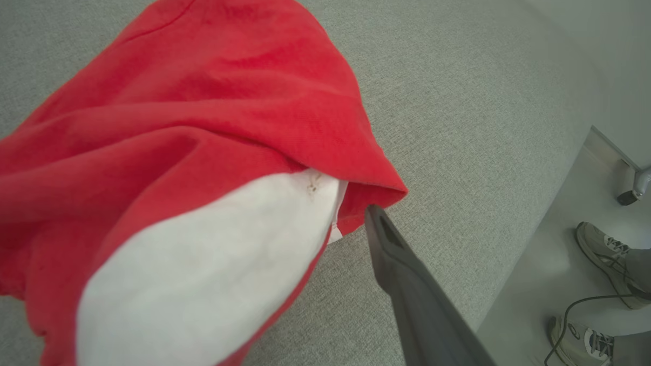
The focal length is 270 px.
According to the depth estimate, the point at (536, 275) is 61.9 centimeters from the camera.
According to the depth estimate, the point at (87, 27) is 16.9 centimeters from the camera.
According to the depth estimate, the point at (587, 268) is 67.7 centimeters from the camera.
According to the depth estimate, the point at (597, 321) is 59.9 centimeters from the camera.
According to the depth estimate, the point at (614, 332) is 59.4 centimeters from the camera.
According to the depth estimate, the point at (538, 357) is 51.3 centimeters from the camera.
